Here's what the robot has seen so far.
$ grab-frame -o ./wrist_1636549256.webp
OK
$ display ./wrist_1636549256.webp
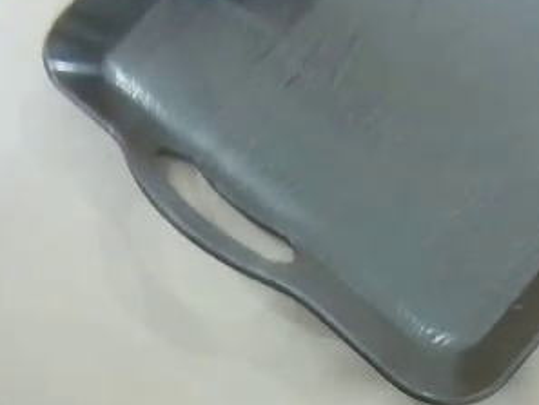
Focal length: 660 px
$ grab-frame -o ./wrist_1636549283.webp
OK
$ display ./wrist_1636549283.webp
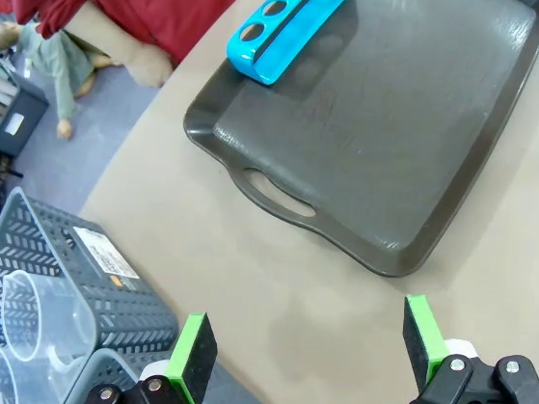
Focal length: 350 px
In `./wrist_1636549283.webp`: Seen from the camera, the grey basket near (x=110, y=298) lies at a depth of 0.278 m.
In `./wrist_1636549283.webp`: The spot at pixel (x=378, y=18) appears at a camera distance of 0.347 m.
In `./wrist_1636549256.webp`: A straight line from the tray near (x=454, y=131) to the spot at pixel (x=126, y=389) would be 0.196 m long.
